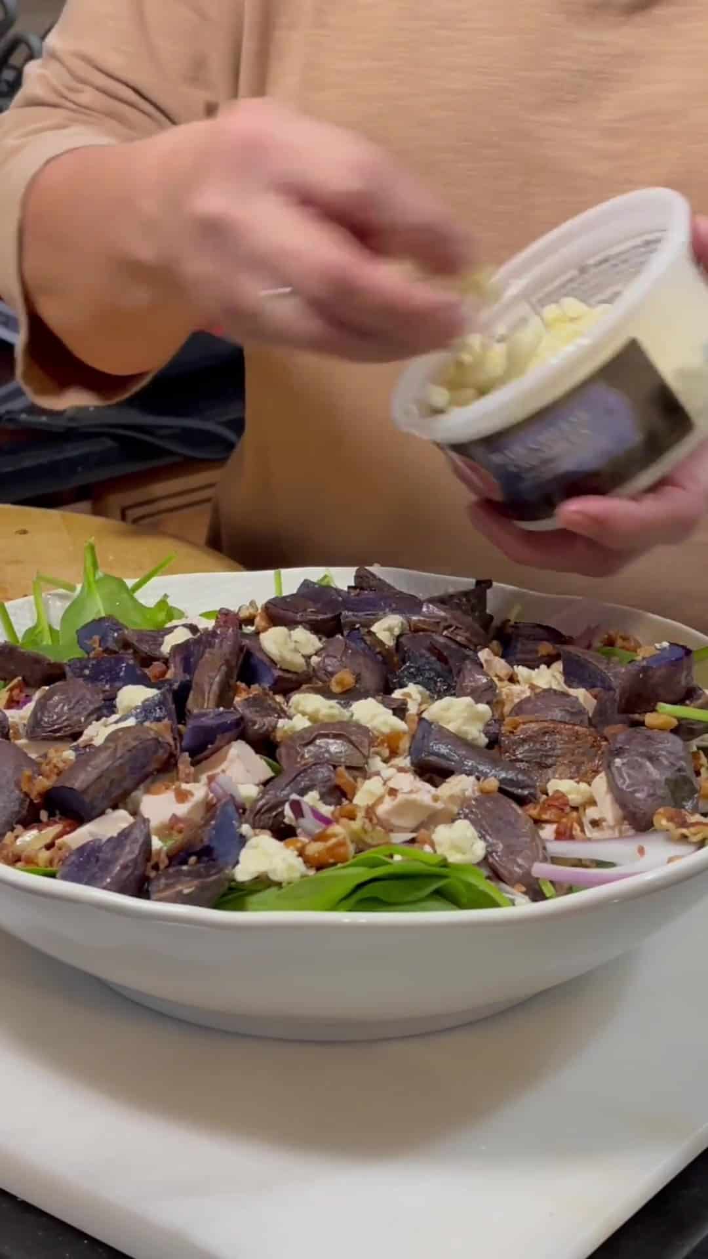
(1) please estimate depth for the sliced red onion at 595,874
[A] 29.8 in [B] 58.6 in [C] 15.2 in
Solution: [A]
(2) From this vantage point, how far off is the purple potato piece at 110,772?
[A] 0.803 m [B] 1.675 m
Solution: [A]
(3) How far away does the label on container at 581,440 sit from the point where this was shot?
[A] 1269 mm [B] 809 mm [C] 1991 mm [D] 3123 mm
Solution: [B]
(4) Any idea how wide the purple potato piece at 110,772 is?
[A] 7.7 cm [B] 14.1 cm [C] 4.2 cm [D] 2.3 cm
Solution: [D]
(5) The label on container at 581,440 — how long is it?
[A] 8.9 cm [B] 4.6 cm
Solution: [A]
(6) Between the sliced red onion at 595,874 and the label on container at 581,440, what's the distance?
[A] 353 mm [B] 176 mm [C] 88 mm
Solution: [B]
